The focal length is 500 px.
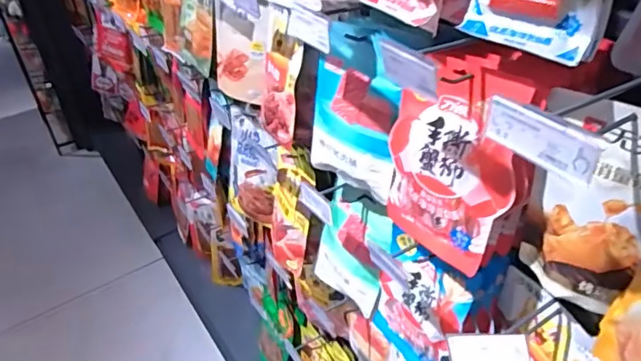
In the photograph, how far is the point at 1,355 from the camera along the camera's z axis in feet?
6.485

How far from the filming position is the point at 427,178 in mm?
652

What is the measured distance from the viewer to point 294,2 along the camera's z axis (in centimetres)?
63.4

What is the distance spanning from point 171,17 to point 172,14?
0.018 m

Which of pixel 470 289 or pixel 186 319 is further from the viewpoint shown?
pixel 186 319

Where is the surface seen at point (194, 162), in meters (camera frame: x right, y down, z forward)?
(-0.345, -0.049, 1.375)

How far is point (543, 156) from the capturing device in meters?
0.404

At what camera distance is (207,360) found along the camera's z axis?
2.006 m

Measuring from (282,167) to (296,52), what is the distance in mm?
335

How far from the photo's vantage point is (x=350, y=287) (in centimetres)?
96.1

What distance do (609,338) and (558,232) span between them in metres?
0.126

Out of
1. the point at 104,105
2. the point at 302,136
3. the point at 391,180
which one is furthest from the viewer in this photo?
the point at 104,105

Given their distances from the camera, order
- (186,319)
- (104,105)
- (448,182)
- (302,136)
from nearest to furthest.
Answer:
(448,182) → (302,136) → (186,319) → (104,105)

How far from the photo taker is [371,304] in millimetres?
939

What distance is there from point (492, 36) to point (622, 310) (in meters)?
0.309

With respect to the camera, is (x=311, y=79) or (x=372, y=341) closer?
(x=311, y=79)

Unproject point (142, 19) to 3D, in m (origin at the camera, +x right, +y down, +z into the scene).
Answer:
(-0.510, -0.462, 1.433)

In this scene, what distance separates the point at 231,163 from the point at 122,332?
1.238 metres

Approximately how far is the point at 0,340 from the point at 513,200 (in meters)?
2.139

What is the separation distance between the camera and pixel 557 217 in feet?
1.938

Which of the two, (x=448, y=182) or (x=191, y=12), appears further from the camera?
(x=191, y=12)

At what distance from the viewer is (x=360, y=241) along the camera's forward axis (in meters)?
0.909

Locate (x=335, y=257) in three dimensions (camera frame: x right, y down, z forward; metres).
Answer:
(0.029, 0.149, 0.968)
